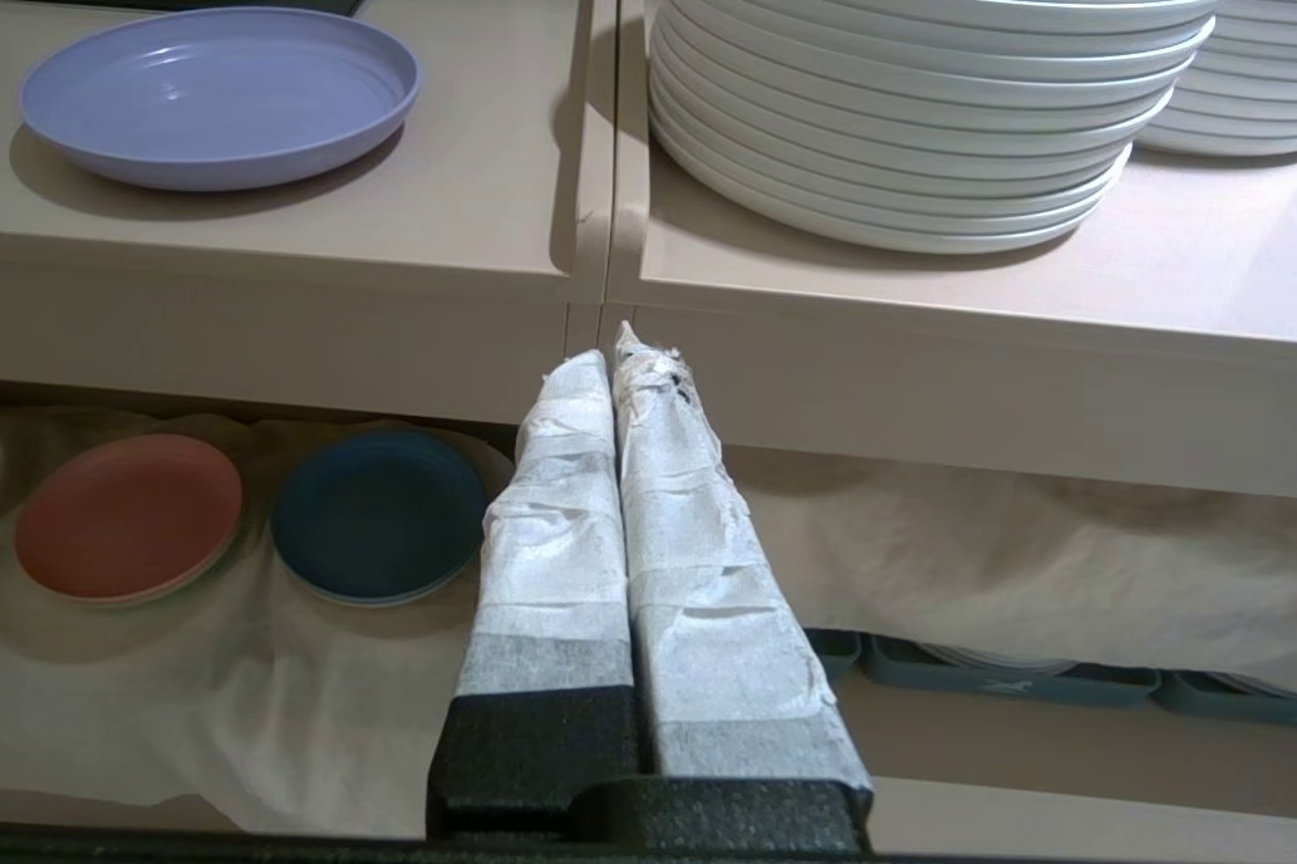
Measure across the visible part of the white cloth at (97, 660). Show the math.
Actual size ≈ 37.9 cm
Edges: (87, 797), (116, 412)
Apparent size = √((116 - 87)² + (797 - 412)²) = 386 px
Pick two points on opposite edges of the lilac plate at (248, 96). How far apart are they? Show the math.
Actual size ≈ 18.9 cm
Edges: (22, 114), (418, 84)
Apparent size = √((418 - 22)² + (114 - 84)²) = 397 px
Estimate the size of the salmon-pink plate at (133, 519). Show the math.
Actual size ≈ 19.1 cm
Edges: (16, 543), (241, 498)
Apparent size = √((241 - 16)² + (543 - 498)²) = 229 px
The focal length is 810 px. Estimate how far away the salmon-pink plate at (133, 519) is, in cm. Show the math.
Distance = focal length × actual size / apparent size = 810 × 19.1 / 229 = 67.6 cm
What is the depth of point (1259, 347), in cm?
34.5
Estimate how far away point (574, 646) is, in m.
0.084
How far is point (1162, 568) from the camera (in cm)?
62.7
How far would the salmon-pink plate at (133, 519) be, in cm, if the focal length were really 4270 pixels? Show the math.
Distance = focal length × actual size / apparent size = 4270 × 19.1 / 229 = 356.1 cm
